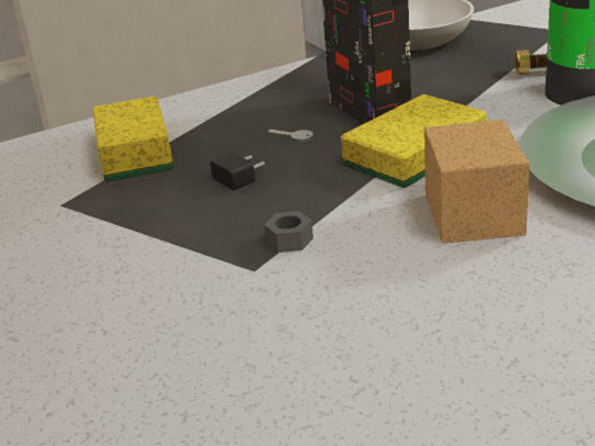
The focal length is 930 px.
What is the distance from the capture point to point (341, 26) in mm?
886

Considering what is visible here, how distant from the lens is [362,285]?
2.197ft

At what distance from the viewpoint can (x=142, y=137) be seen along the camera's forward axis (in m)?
0.837

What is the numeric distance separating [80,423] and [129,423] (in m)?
0.031

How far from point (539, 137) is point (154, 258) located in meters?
0.350

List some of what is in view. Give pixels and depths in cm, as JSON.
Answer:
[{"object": "key", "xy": [295, 135], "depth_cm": 89.1}, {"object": "sponge", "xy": [401, 138], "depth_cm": 80.2}, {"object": "nut", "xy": [288, 232], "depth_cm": 70.9}, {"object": "box", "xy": [475, 181], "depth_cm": 68.2}]

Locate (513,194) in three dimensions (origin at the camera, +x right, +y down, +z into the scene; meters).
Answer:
(0.158, -0.021, 0.689)

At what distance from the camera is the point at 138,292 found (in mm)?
686

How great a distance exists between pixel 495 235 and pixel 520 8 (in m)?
0.548

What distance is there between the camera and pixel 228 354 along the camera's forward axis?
0.613 metres

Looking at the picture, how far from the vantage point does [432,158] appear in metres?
0.713

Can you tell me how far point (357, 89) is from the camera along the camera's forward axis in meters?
0.894

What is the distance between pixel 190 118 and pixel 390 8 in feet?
0.806

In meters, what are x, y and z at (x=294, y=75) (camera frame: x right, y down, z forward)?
(-0.004, -0.164, 1.036)

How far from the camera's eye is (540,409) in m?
0.544
